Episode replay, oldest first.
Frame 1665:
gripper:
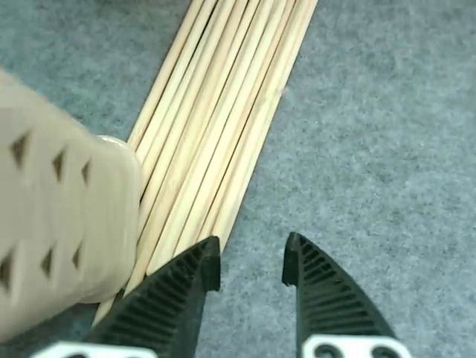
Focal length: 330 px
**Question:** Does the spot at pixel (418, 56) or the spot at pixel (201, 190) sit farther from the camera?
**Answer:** It would be the spot at pixel (418, 56).

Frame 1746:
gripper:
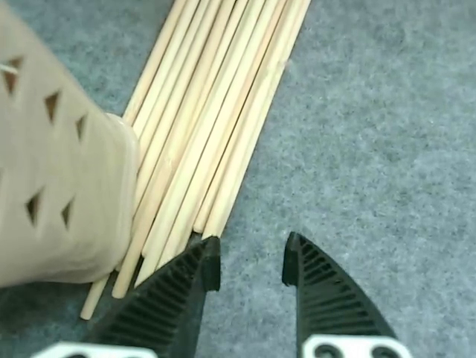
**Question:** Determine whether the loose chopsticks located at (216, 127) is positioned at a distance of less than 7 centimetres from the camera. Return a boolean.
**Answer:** false

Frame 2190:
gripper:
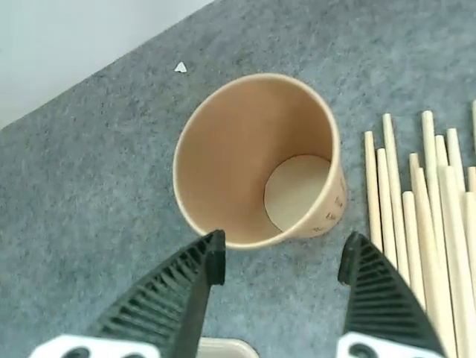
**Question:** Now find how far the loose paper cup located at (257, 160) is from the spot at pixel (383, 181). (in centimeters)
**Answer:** It's about 7.8 centimetres.

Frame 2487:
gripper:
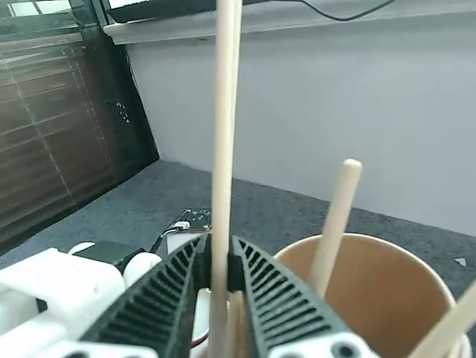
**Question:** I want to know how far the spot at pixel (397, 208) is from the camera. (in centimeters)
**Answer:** 51.9 centimetres from the camera.

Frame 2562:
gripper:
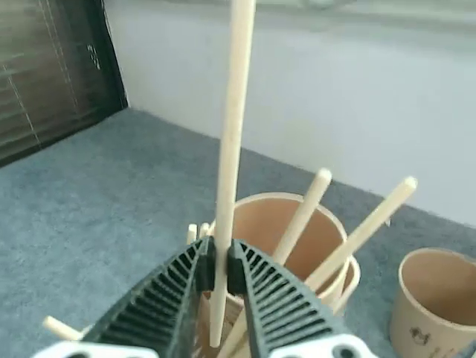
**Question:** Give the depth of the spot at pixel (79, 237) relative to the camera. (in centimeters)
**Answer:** 43.8 centimetres, roughly.

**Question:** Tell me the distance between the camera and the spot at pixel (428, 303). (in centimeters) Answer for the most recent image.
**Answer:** 33.5 centimetres or so.

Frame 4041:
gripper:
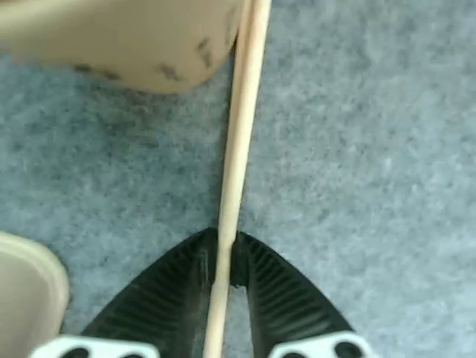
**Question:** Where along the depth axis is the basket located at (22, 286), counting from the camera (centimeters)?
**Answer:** Looks like 12.1 centimetres.

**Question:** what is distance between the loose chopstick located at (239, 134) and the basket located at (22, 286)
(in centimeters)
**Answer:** They're about 9.6 centimetres apart.

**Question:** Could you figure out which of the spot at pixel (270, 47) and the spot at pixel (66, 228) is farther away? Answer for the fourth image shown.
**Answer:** The spot at pixel (66, 228) is further away.

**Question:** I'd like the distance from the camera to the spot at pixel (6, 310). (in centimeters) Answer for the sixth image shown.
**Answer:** 12.2 centimetres from the camera.

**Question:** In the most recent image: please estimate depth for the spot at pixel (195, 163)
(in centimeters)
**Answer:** About 11.9 centimetres.

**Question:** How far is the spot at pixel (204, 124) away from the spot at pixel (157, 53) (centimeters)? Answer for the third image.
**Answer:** My estimate is 20.4 centimetres.

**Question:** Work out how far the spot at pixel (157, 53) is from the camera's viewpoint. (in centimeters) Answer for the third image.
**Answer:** 32.8 centimetres from the camera.

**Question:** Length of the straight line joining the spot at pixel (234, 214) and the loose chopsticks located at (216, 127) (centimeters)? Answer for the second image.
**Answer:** My estimate is 4.3 centimetres.

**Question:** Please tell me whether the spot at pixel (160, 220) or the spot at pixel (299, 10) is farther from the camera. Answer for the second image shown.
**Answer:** The spot at pixel (299, 10) is farther.

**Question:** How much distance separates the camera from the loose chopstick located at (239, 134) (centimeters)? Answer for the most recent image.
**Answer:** 11.3 centimetres or so.

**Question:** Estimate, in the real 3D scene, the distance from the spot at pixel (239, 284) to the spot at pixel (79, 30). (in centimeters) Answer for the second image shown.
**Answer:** Roughly 15.1 centimetres in a straight line.

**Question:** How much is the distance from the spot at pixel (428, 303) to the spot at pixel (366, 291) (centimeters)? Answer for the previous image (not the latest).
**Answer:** It's about 5.7 centimetres.

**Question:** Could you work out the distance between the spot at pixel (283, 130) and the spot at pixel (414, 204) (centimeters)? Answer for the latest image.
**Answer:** Roughly 5.3 centimetres in a straight line.

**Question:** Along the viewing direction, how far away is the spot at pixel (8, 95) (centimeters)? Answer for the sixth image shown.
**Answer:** Maybe 11.6 centimetres.

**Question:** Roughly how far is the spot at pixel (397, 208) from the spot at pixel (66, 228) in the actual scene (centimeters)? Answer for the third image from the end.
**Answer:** Roughly 56.3 centimetres in a straight line.

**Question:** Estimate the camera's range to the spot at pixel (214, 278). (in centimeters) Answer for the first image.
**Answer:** It's 12.3 centimetres away.

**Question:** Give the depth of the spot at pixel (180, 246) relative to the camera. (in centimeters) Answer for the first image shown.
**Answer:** About 16.1 centimetres.

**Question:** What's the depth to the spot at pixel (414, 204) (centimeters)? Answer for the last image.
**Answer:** 11.9 centimetres, roughly.

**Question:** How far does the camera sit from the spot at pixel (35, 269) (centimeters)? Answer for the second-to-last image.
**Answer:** 39.9 centimetres.

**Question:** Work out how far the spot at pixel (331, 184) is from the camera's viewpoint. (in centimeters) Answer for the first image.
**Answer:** 17.5 centimetres or so.

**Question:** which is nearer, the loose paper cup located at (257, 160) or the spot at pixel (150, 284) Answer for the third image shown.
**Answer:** The spot at pixel (150, 284) is nearer the lens.

